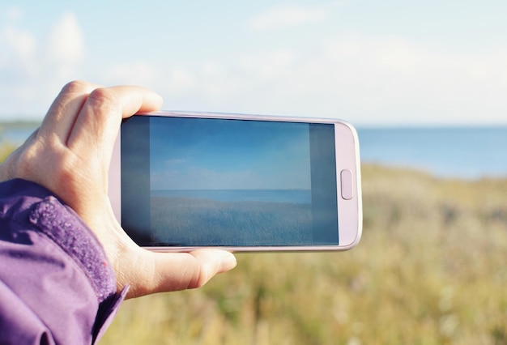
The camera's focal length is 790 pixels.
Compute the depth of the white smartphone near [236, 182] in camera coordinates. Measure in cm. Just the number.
40.7
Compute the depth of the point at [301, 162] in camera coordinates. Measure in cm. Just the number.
42.3
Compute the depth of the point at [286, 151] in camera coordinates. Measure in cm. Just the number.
42.1
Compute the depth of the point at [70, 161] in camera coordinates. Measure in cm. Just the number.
32.7
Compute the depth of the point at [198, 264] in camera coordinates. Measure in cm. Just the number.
36.1
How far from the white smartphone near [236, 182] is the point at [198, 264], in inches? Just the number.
2.4
